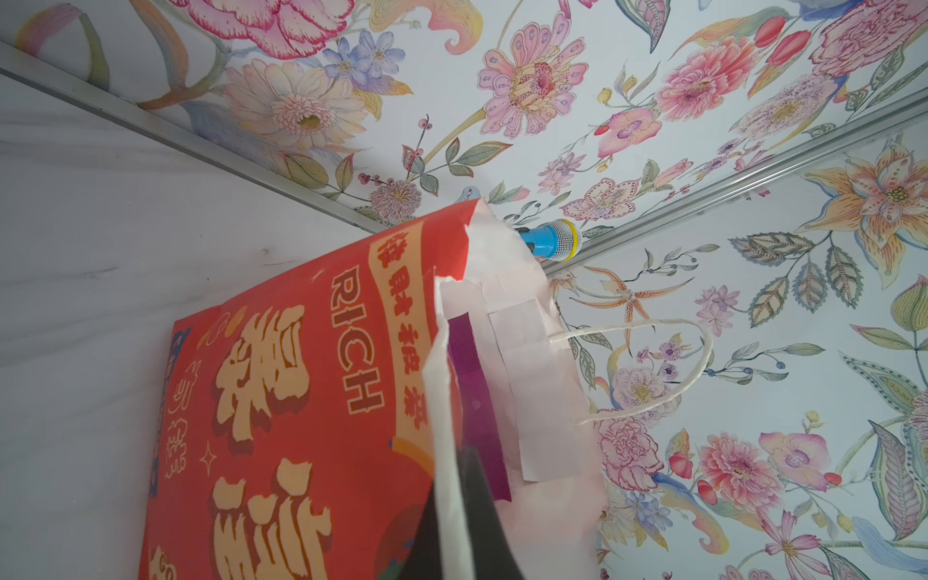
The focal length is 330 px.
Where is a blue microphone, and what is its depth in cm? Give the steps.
Position in the image: (552, 242)
Edges: (546, 223), (554, 260)
Apparent size = sqrt((554 - 546)^2 + (260 - 223)^2) = 38 px
True size: about 4.5 cm
Depth = focal length * true size / apparent size = 330 * 4.5 / 38 = 39.1 cm
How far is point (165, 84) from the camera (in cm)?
30.6
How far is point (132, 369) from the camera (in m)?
0.23
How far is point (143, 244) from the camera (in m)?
0.26
